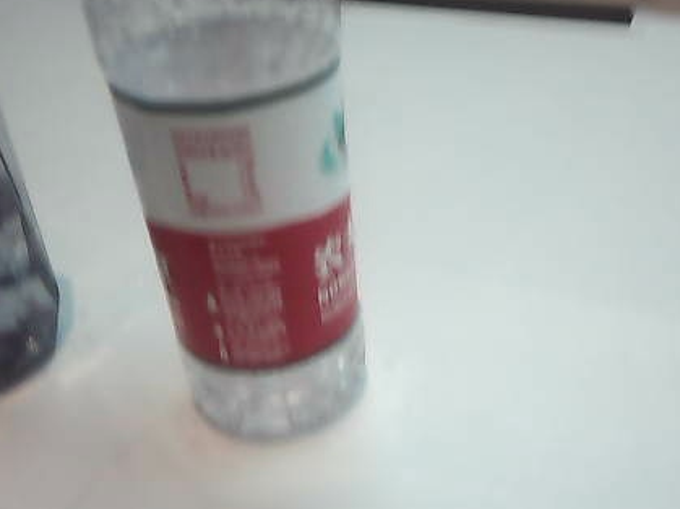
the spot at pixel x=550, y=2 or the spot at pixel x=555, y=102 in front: the spot at pixel x=555, y=102
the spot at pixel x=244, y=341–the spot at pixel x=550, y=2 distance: 494 millimetres
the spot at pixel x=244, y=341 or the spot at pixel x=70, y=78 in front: the spot at pixel x=244, y=341
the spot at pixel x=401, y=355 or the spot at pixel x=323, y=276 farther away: the spot at pixel x=401, y=355
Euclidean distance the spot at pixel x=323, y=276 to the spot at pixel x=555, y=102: 290 millimetres
